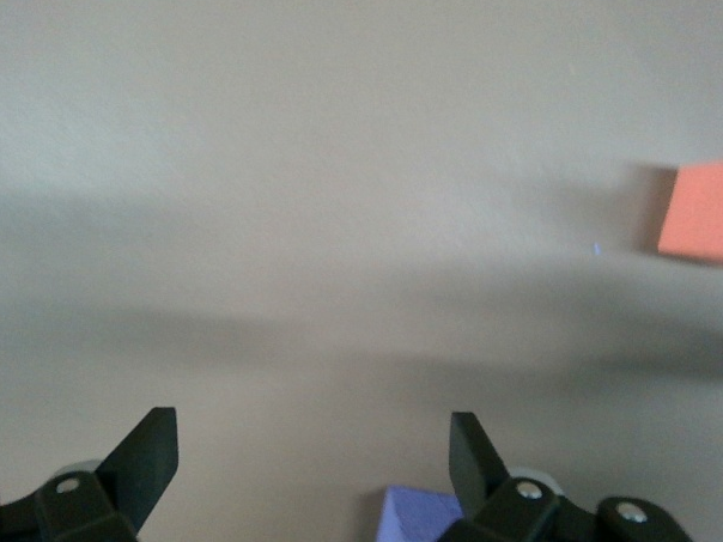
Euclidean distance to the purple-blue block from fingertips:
18.0 cm.
